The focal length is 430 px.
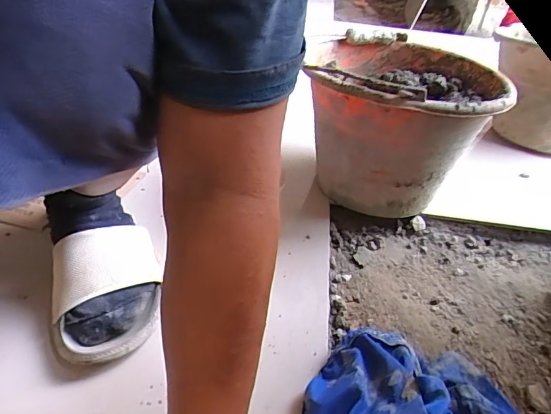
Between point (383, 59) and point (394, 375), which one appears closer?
point (394, 375)

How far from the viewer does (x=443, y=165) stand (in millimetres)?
578

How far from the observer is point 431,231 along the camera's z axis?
0.651 meters

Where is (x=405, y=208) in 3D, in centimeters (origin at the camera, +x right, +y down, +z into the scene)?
(19.0, 0.2, 62.0)

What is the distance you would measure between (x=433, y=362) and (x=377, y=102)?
0.969ft

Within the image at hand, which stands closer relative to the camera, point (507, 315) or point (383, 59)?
point (507, 315)

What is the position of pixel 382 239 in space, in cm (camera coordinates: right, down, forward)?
(16.1, 4.8, 64.3)

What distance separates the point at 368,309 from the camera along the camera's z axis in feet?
1.721

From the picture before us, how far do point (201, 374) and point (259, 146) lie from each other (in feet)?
0.477

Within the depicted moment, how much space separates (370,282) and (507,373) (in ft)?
0.603

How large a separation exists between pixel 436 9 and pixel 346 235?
161.8 centimetres

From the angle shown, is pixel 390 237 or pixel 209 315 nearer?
pixel 209 315

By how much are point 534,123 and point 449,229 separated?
1.251 feet

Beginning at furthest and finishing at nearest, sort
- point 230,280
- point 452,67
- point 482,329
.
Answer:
point 452,67 → point 482,329 → point 230,280

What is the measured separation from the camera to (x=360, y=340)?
0.409 m

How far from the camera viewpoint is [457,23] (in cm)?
170.0

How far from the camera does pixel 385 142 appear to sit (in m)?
0.553

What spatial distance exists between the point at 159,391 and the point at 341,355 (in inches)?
6.75

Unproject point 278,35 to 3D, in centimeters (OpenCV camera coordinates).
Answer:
(0.2, -8.9, 22.0)

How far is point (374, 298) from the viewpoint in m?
0.545

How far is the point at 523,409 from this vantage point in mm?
424

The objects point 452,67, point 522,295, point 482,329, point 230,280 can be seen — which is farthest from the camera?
point 452,67

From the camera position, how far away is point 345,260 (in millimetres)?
597
